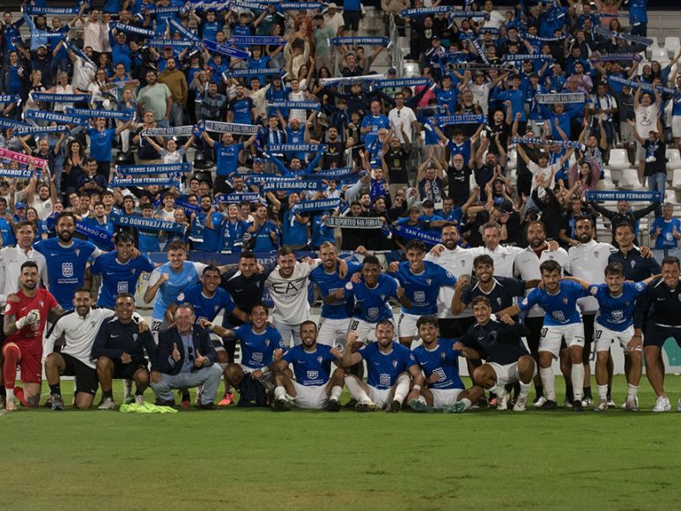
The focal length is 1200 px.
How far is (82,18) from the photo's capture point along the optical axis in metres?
27.8

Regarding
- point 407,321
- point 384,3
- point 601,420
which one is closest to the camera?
point 601,420

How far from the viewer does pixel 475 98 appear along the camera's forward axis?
24866 millimetres

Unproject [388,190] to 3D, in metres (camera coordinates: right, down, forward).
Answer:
(0.87, -1.18, 21.82)

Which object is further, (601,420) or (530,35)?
(530,35)

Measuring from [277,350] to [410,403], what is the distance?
68.5 inches

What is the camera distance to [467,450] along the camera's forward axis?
10.5 meters

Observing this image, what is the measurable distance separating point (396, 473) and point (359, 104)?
621 inches

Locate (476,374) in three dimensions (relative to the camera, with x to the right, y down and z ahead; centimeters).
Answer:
(159, 140, 1405)

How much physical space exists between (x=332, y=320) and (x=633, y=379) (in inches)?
152

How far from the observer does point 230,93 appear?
963 inches

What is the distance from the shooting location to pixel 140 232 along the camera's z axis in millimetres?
19491

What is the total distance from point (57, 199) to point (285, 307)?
747 centimetres

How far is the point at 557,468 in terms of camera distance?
31.2 feet

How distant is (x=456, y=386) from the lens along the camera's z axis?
14.2m

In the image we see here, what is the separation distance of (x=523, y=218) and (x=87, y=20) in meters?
11.9

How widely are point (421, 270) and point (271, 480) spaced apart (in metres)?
6.41

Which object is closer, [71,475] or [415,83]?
[71,475]

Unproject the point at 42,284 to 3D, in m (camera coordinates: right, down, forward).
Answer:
(-3.70, 0.36, 14.82)

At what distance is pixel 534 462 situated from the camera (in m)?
9.79

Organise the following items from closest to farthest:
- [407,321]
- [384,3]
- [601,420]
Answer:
[601,420] → [407,321] → [384,3]

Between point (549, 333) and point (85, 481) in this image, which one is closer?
point (85, 481)

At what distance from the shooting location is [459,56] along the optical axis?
86.5 feet
